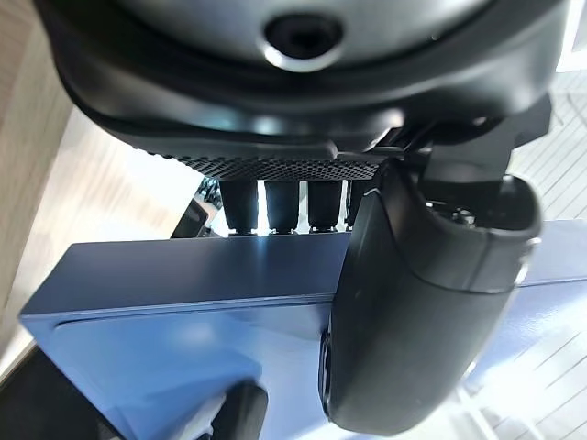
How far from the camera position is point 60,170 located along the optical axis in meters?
0.128

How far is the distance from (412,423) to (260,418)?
0.077 metres

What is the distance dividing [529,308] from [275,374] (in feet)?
0.389

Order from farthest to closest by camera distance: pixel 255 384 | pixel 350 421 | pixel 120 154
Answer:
1. pixel 120 154
2. pixel 255 384
3. pixel 350 421

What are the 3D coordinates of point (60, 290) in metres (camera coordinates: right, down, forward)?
(-0.086, 0.021, 0.096)

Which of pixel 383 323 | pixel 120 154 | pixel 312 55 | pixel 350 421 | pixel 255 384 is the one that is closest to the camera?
pixel 312 55

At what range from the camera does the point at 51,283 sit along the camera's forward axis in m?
0.097

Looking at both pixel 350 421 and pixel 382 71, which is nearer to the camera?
pixel 382 71

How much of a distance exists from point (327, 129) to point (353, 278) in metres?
0.040

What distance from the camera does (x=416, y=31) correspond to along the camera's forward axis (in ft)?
0.136

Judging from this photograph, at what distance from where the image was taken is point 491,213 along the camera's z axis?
0.056 m

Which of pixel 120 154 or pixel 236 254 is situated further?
pixel 120 154

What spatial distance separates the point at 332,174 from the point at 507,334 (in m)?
0.117

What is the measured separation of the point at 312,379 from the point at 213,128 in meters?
0.124

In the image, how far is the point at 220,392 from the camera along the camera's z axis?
135 millimetres

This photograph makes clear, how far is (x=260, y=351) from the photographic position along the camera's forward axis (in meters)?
0.119

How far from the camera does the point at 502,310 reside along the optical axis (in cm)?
6.3

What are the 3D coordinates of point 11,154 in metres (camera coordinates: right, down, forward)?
(-0.122, -0.030, 0.112)

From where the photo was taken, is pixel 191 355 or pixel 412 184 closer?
pixel 412 184

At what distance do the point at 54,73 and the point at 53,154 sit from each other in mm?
33

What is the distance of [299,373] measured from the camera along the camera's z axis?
13.0 centimetres

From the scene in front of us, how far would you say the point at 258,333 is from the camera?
0.367 feet

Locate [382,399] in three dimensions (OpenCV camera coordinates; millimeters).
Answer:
(23, 53, 87)
